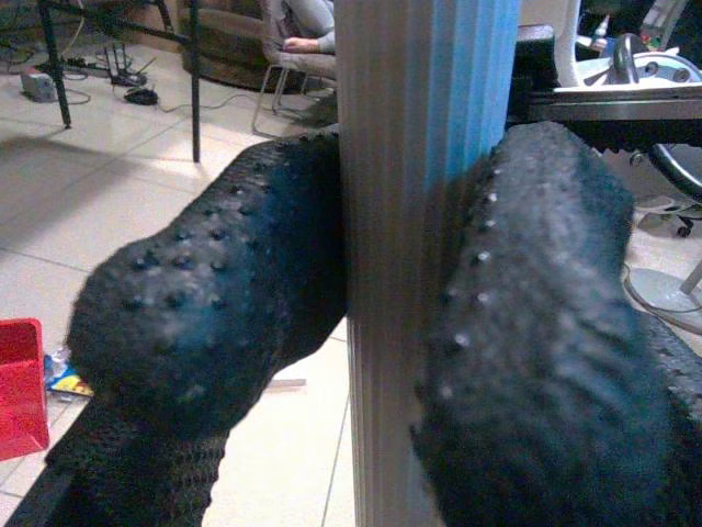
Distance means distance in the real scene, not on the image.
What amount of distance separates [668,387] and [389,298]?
0.054 m

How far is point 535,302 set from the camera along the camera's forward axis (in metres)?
0.065

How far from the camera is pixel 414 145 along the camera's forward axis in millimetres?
62

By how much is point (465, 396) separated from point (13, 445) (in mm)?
1069

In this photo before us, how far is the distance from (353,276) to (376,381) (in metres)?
0.027

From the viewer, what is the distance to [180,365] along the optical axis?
0.064m

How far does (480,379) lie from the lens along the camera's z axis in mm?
64

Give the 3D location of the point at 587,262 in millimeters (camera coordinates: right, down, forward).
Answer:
(35, 0, 66)

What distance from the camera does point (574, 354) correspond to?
0.199 feet

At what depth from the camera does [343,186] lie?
74mm

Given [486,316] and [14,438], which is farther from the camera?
[14,438]

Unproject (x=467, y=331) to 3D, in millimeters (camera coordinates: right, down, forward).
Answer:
(17, 11, 66)

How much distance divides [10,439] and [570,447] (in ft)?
3.547

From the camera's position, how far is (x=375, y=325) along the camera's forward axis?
86 millimetres

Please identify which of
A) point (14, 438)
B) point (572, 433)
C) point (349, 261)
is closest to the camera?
point (572, 433)

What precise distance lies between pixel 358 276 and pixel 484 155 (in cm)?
3.0

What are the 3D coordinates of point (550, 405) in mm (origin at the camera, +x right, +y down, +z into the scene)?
(26, 19, 58)

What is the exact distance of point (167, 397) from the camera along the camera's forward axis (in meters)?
0.063

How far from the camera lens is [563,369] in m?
0.060

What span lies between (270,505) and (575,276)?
94.6 centimetres

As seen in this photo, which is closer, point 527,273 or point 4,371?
point 527,273

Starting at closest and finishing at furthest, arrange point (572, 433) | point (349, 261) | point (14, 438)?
point (572, 433), point (349, 261), point (14, 438)
